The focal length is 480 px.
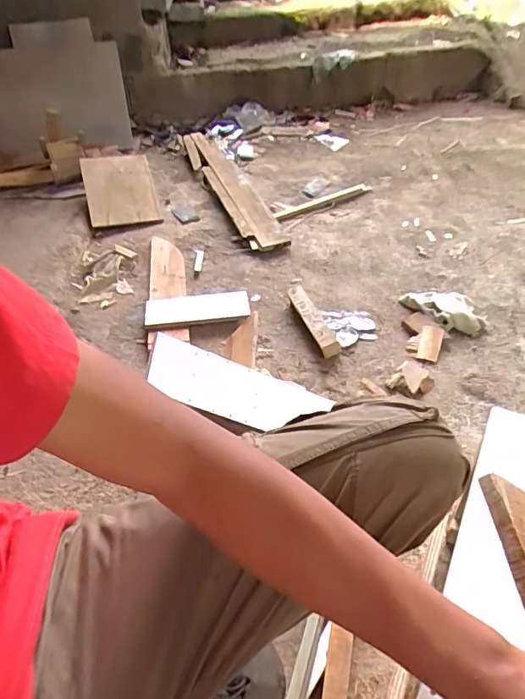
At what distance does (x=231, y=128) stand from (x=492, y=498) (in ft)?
7.12

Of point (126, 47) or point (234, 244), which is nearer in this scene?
point (234, 244)

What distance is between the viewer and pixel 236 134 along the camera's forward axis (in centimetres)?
225.5

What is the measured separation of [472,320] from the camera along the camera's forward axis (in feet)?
3.89

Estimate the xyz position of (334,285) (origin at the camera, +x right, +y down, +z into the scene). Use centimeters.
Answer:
(20.1, -17.8, 134.2)

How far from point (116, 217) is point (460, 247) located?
111.7 cm

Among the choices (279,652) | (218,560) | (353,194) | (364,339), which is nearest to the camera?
(218,560)

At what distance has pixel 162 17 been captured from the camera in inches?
90.04

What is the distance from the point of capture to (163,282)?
1.38m

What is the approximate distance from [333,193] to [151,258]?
0.72 m

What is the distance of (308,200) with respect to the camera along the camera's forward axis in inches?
69.15

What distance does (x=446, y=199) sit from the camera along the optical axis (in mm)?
1686

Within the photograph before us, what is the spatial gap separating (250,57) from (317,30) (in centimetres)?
39.5

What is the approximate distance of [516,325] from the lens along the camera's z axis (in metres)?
1.20

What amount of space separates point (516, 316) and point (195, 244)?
3.133ft

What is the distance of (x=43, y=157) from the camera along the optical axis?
1814mm

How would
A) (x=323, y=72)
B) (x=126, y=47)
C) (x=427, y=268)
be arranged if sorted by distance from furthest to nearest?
(x=323, y=72)
(x=126, y=47)
(x=427, y=268)

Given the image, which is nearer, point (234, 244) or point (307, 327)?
point (307, 327)

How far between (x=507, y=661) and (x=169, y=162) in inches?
79.86

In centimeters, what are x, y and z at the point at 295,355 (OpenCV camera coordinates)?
(7.7, 1.5, 114.5)

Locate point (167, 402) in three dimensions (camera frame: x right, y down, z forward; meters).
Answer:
(-0.068, 0.038, 0.344)

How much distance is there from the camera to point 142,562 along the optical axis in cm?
39.9

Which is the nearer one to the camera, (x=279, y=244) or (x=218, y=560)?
(x=218, y=560)
